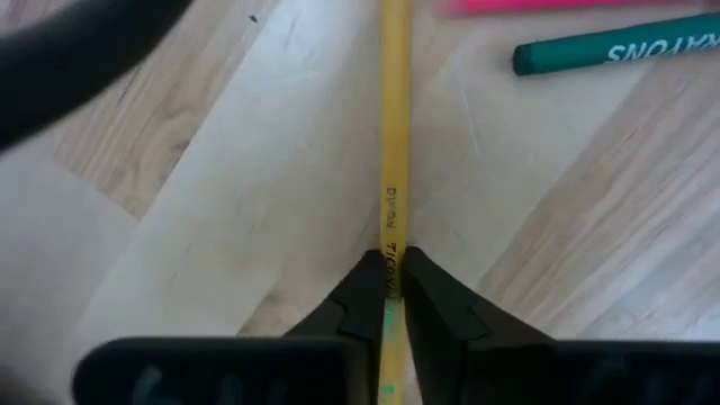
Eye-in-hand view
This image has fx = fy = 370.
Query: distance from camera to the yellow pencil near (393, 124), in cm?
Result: Around 8.7 centimeters
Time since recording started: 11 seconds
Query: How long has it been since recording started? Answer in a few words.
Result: 11 seconds
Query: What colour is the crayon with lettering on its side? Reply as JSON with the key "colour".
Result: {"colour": "green"}
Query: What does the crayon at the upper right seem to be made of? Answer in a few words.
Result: Wax with a paper wrapper
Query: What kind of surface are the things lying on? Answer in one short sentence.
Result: They are on a light surface with a wood-grain pattern.
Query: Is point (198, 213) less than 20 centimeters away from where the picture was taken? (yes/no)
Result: Yes
